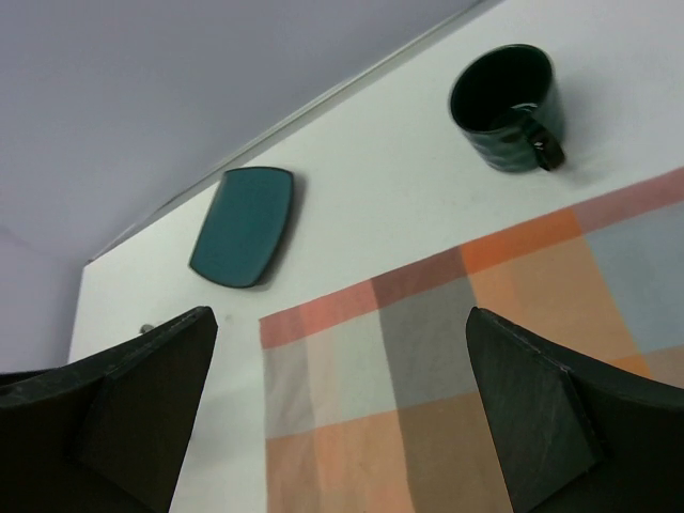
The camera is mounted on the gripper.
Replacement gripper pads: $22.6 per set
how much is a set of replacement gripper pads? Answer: A set costs $22.6.
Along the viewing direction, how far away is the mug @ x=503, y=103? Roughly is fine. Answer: Roughly 42 cm.
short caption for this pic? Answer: Robot gripper over a plaid cloth, dark green mug nearby
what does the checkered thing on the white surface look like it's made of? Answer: It looks like woven fabric.
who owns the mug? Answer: Can't tell from the photo
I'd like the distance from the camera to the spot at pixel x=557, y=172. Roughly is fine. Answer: Roughly 39 cm.
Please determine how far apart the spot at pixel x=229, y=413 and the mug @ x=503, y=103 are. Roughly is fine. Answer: Roughly 48 cm.
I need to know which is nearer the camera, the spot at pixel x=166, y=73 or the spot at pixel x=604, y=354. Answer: The spot at pixel x=604, y=354.
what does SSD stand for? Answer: Solid-state drive
